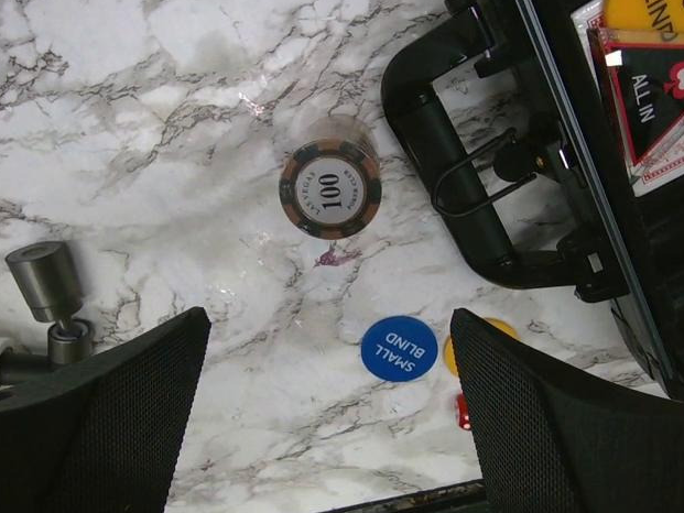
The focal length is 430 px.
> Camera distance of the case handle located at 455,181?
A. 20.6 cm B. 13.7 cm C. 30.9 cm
A. 20.6 cm
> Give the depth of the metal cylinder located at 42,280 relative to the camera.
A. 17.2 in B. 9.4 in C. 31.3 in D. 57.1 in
B. 9.4 in
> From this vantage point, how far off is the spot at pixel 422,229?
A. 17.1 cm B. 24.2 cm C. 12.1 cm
B. 24.2 cm
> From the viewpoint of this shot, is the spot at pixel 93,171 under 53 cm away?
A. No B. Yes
B. Yes
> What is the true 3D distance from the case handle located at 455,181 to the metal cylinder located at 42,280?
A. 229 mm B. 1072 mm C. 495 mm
A. 229 mm
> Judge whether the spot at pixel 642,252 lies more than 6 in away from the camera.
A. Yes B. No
A. Yes
